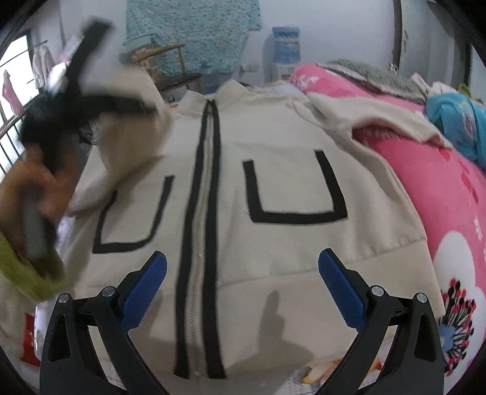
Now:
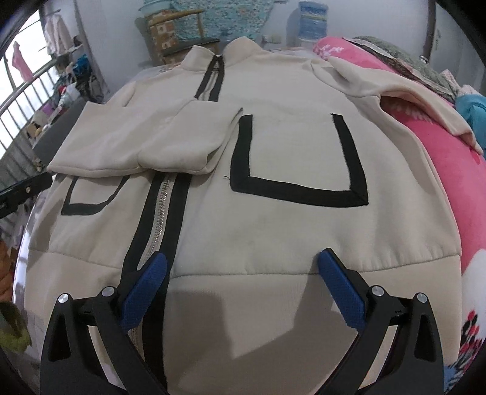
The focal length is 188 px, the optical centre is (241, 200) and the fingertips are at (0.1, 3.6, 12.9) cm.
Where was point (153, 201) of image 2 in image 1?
[189, 236]
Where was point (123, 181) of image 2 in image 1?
[157, 222]
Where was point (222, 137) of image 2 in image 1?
[236, 181]
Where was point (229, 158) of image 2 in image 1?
[244, 197]
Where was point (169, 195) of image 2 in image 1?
[202, 231]
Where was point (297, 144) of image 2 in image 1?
[291, 181]
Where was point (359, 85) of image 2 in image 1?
[334, 121]
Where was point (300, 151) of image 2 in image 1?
[294, 186]
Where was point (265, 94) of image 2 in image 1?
[259, 139]
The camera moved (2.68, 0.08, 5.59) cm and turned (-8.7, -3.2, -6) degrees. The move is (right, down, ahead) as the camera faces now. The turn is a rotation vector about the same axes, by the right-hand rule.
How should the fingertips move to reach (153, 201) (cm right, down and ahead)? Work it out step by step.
Match in image 1: (189, 236)
Lens distortion: too large to triangulate
Depth by eye ≈ 13.8 cm
Right of the camera ≈ -7.0 cm
Down from the camera ≈ 0.1 cm
Offset = (right, down, depth) - fingertips = (-7.0, 0.1, 13.8) - (0.1, 3.6, 12.9) = (-7.1, -3.5, 0.9) cm
Between the fingers? no
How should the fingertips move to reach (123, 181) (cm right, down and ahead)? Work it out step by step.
Match in image 1: (157, 222)
Lens distortion: too large to triangulate
Depth by eye ≈ 15.5 cm
Right of the camera ≈ -11.3 cm
Down from the camera ≈ -1.8 cm
Offset = (right, down, depth) - fingertips = (-11.3, -1.8, 15.5) - (0.1, 3.6, 12.9) = (-11.4, -5.4, 2.6) cm
Between the fingers? no
